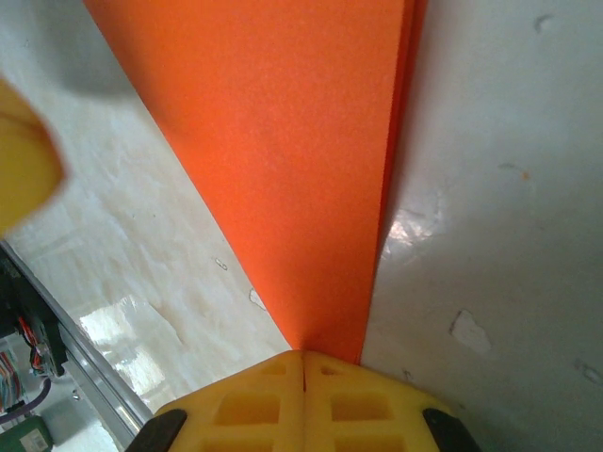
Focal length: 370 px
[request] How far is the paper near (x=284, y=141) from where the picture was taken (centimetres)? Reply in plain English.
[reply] I'd estimate 7.3 cm.
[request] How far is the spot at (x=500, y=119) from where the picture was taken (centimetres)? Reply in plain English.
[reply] I'd estimate 4.9 cm.
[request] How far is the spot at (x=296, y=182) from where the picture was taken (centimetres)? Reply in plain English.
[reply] I'd estimate 7.4 cm.
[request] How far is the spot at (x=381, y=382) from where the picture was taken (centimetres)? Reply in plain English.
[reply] I'd estimate 7.3 cm.
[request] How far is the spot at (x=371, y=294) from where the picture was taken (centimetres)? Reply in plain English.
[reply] I'd estimate 7.3 cm.
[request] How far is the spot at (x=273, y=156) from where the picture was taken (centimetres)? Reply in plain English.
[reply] I'd estimate 7.6 cm.
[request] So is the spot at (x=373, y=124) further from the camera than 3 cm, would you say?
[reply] yes
